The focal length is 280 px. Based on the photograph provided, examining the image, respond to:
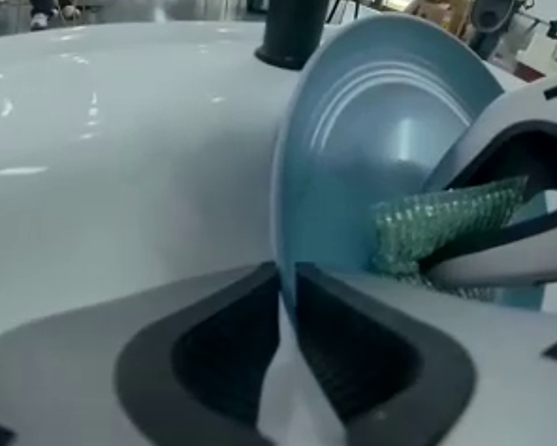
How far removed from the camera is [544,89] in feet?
0.327

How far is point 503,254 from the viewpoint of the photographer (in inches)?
4.28

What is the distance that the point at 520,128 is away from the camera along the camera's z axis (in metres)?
0.110

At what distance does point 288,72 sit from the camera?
15.7 cm

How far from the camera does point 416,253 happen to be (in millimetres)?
139

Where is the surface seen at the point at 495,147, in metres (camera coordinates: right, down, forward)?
(0.115, -0.032, 0.124)

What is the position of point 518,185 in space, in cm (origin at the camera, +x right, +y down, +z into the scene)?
(12.6, -1.1, 12.3)

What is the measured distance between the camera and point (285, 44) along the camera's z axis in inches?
5.90

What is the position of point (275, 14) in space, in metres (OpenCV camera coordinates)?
(-0.002, -0.124, 0.137)

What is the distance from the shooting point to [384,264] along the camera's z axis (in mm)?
143

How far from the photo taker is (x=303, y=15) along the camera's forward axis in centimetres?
13.4

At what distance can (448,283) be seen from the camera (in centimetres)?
13.5

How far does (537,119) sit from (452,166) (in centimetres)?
5.1
